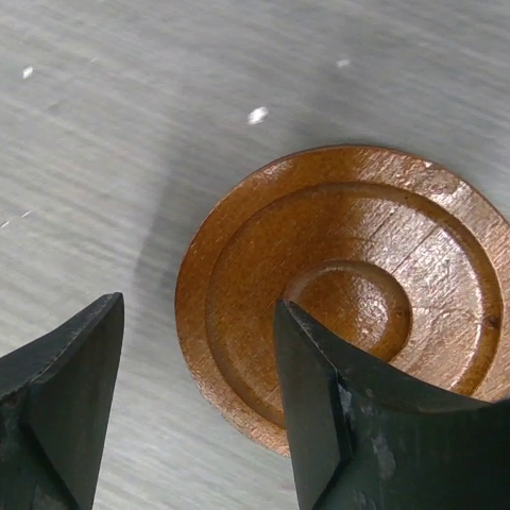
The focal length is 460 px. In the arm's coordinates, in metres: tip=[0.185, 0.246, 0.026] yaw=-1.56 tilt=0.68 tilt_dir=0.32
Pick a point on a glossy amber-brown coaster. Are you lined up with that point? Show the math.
Glossy amber-brown coaster: pixel (352, 231)
Spot straight below the gripper: (200, 300)
Offset right in the picture: about 0.048 m
Offset up in the picture: about 0.025 m
Picture right, in the arm's axes = (cos(yaw), sin(yaw)) = (cos(-1.56), sin(-1.56)) = (0.011, -1.000)
Picture up, in the arm's axes = (-sin(yaw), cos(yaw)) = (1.000, 0.011)
Move = offset right * picture right + offset up * picture up = 0.048 * (0.011, -1.000) + 0.025 * (1.000, 0.011) = (0.026, -0.048) m
New position = tip + move = (0.185, 0.246) + (0.026, -0.048) = (0.211, 0.198) m
Length of the move = sqrt(0.026^2 + (-0.048)^2) = 0.055 m
Lined up (within 0.02 m)? 0.055 >= 0.02, so no
